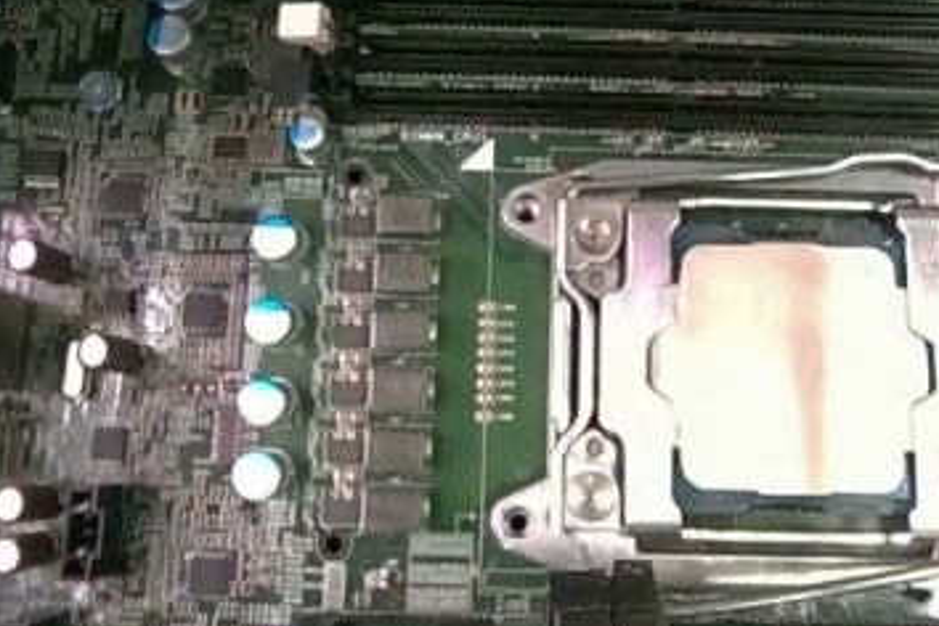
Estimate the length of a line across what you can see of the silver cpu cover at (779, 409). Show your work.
Actual span ≈ 7.3 cm
Edges: (772, 171), (785, 582)
Span in the image = √((785 − 772)² + (582 − 171)²) = 411 px
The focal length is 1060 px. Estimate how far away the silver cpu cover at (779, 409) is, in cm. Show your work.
Depth = focal length × actual span ÷ span in the image = 1060 × 7.3 ÷ 411 = 18.8 cm
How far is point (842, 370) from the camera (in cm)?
18.3
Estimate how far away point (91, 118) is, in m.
0.198
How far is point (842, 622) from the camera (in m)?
0.180
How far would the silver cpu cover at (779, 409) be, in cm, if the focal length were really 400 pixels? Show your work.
Depth = focal length × actual span ÷ span in the image = 400 × 7.3 ÷ 411 = 7.1 cm
